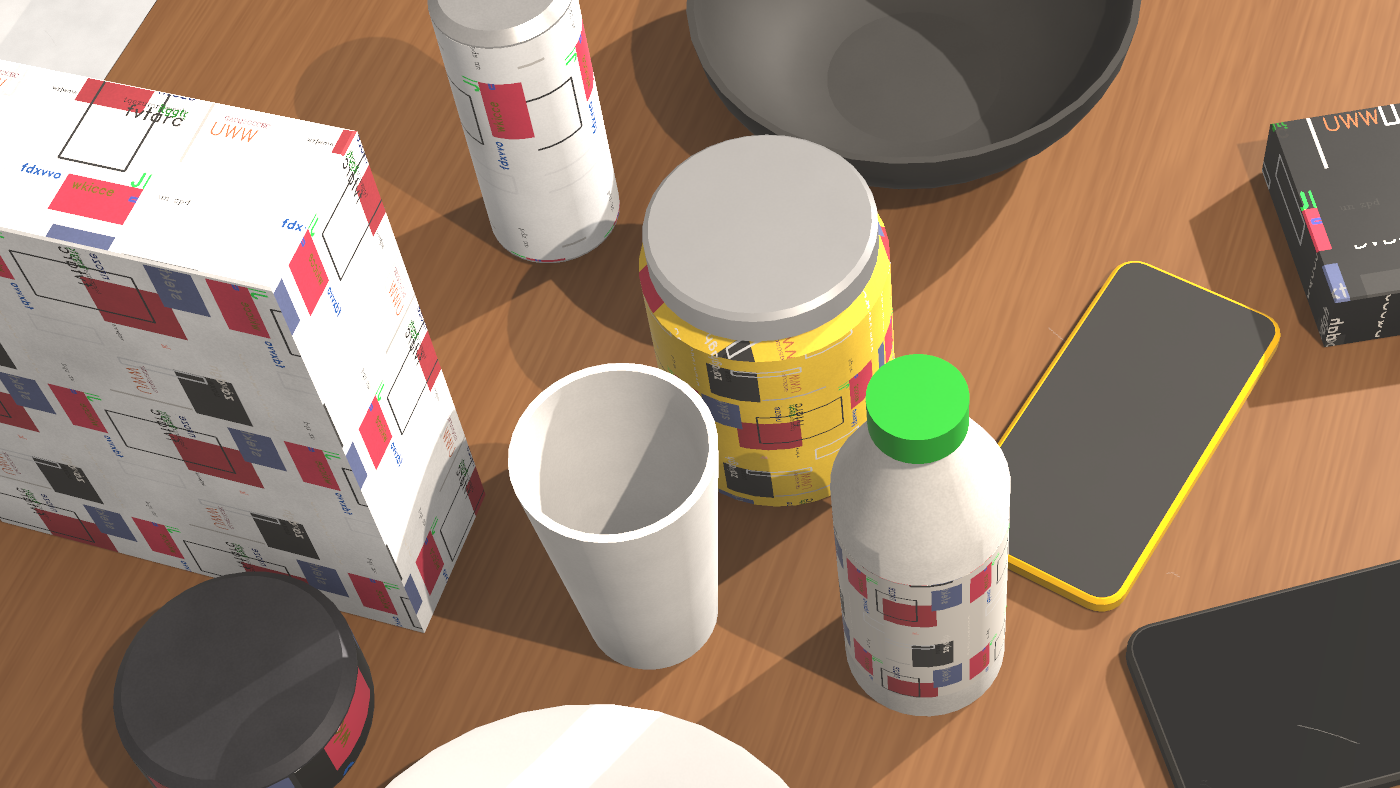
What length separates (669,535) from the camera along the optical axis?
675 mm

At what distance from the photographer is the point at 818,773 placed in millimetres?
734

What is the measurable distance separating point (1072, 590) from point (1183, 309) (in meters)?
0.128

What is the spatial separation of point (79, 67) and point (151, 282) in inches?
52.17

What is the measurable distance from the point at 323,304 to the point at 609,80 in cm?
30.7

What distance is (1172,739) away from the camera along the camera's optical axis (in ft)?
2.361

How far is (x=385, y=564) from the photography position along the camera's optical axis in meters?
0.739

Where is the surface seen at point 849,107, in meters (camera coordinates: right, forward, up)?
(0.062, 0.892, 0.118)

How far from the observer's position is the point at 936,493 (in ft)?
2.097

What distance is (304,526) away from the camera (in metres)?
0.735

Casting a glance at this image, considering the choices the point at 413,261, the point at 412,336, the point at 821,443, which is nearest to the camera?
the point at 412,336

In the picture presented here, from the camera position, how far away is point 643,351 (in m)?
0.839

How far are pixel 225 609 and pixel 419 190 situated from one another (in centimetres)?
21.9

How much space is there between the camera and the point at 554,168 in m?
0.816

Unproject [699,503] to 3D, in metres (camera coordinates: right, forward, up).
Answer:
(0.000, 0.676, -0.034)

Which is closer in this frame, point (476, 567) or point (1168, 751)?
point (1168, 751)

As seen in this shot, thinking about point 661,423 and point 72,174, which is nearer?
point 72,174
